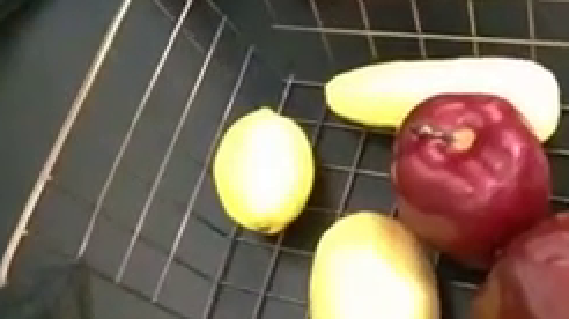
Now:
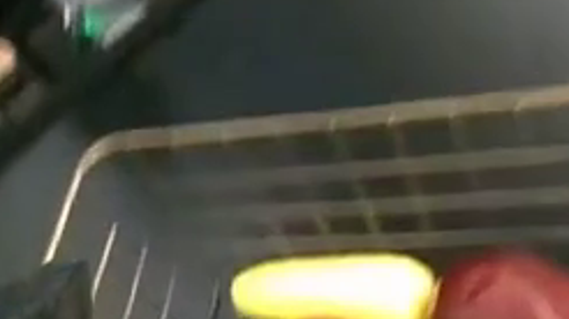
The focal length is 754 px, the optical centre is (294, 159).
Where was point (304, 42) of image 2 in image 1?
out of view
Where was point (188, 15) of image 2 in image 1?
out of view
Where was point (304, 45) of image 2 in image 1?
out of view
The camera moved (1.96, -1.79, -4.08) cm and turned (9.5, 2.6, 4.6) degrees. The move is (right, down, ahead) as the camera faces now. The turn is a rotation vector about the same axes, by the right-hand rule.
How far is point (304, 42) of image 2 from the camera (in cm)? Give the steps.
Same point in image 1: out of view, so can't triangulate
Estimated depth: about 58.2 cm
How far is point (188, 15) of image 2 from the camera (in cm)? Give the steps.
Same point in image 1: out of view, so can't triangulate
Estimated depth: about 65.7 cm
